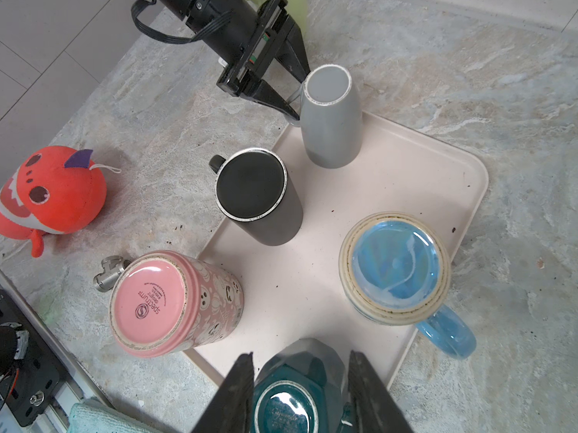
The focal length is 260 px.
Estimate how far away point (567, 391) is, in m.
0.25
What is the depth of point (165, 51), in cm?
51.1
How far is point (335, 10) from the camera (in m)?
0.46
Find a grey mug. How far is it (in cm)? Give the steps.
Pixel: (330, 122)
Endpoints: (307, 76), (353, 159)
Size in pixels = √((353 − 307)² + (159 − 76)²) = 95 px
Real size ≈ 11.5 cm
Depth = focal length × real size ÷ size in pixels = 260 × 11.5 ÷ 95 = 31.5 cm
